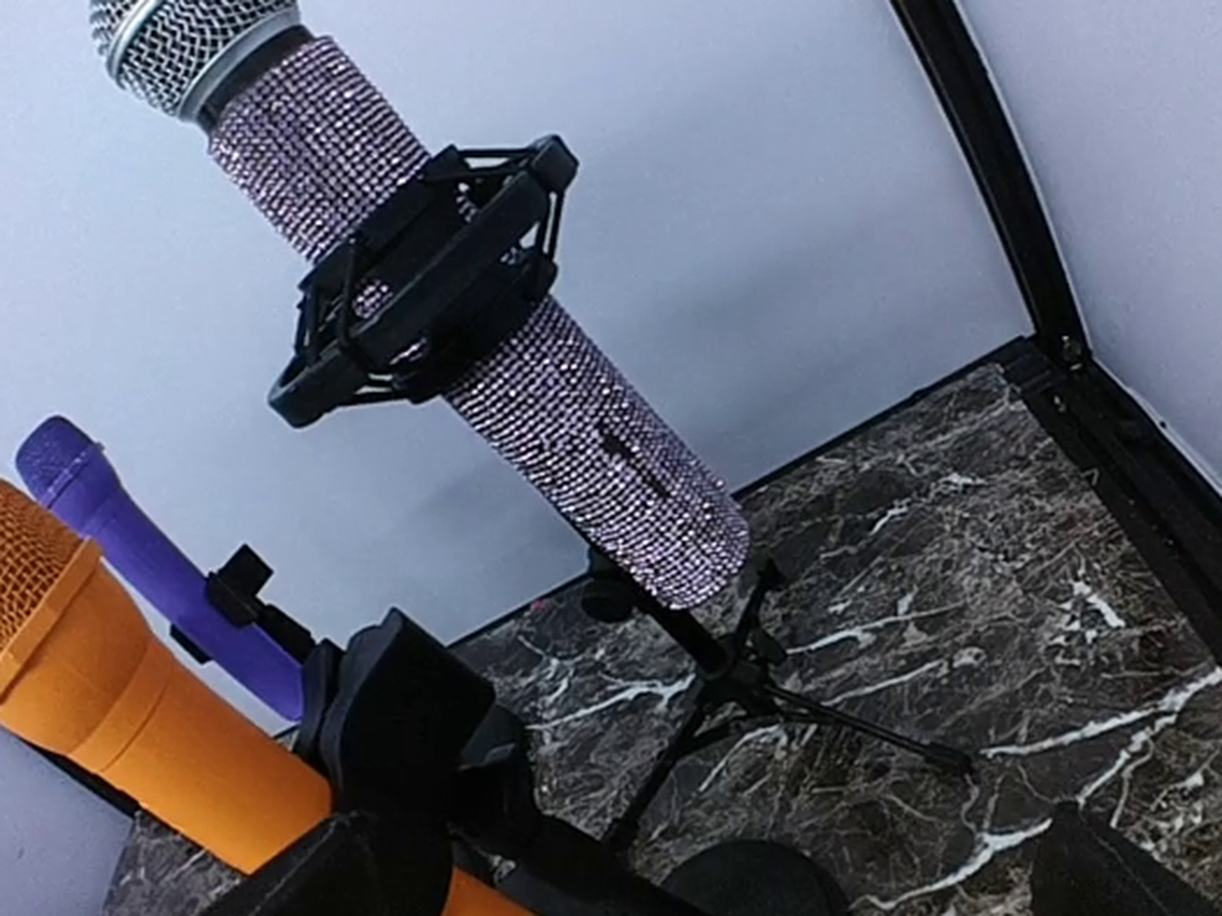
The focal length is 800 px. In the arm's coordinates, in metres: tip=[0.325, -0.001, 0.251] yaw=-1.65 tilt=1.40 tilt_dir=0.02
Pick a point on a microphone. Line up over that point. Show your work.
Microphone: pixel (82, 680)
Going straight down, the gripper lands: below the picture
Offset right in the picture ≈ -0.114 m
Offset up in the picture ≈ 0.027 m
Picture right, in the arm's axes = (cos(yaw), sin(yaw)) = (cos(-1.65), sin(-1.65)) = (-0.079, -0.997)
Picture up, in the arm's axes = (-sin(yaw), cos(yaw)) = (0.997, -0.079)
Move = offset right × picture right + offset up × picture up = -0.114 × (-0.079, -0.997) + 0.027 × (0.997, -0.079) = (0.036, 0.112) m
Target = tip + move = (0.325, -0.001) + (0.036, 0.112) = (0.361, 0.111) m
Length of the move = √(0.036² + 0.112²) = 0.118 m
Already lined up (within 0.02 m)? 0.118 ≥ 0.02, so no
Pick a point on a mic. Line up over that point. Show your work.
Mic: pixel (195, 15)
Going straight down, the gripper lands: below the picture
Offset right in the picture ≈ -0.046 m
Offset up in the picture ≈ 0.117 m
Picture right, in the arm's axes = (cos(yaw), sin(yaw)) = (cos(-1.65), sin(-1.65)) = (-0.079, -0.997)
Picture up, in the arm's axes = (-sin(yaw), cos(yaw)) = (0.997, -0.079)
Move = offset right × picture right + offset up × picture up = -0.046 × (-0.079, -0.997) + 0.117 × (0.997, -0.079) = (0.120, 0.037) m
Target = tip + move = (0.325, -0.001) + (0.120, 0.037) = (0.445, 0.036) m
Length of the move = √(0.120² + 0.037²) = 0.126 m
Already lined up (within 0.02 m)? 0.126 ≥ 0.02, so no
